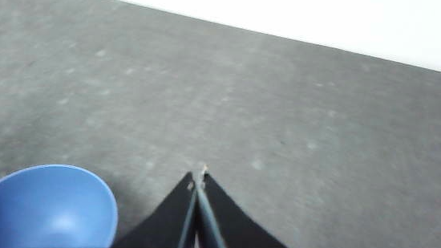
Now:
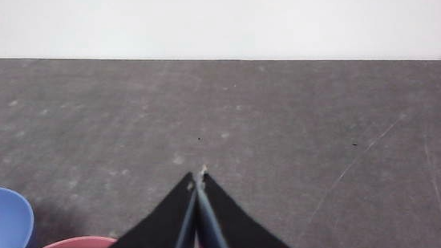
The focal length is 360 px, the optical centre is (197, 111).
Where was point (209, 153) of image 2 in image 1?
[292, 165]
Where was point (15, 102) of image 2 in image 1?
[102, 52]
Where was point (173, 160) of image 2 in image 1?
[252, 163]
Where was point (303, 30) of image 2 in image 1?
[428, 33]
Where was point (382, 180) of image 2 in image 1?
out of view
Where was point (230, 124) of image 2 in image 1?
[319, 134]
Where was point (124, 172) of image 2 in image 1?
[201, 164]
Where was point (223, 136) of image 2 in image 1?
[309, 146]
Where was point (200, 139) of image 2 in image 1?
[284, 144]
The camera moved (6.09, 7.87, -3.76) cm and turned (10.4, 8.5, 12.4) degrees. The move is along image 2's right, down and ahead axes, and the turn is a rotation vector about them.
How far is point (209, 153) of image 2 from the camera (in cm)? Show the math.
In image 1: (292, 165)
Lens distortion: small
Corrected for the turn = (292, 165) rotated by (-10.4, -8.5, -12.4) degrees = (256, 215)
Shift in y = 215 - 153 = 62 px
Pixels from centre = 215 - 111 = 104 px
Depth = (focal length * move down - pixels from centre * move ahead) / shift = (360 * 7.87 - 104 * (-3.76)) / 62 = (2833.2 - (-391.04)) / 62 = 3224.24 / 62 = 52.0 cm
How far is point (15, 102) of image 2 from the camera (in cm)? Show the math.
In image 1: (102, 52)
Lens distortion: small
Corrected for the turn = (102, 52) rotated by (-10.4, -8.5, -12.4) degrees = (39, 145)
Shift in y = 145 - 102 = 43 px
Pixels from centre = 145 - 111 = 34 px
Depth = (focal length * move down - pixels from centre * move ahead) / shift = (360 * 7.87 - 34 * (-3.76)) / 43 = (2833.2 - (-127.84)) / 43 = 2961.04 / 43 = 68.9 cm
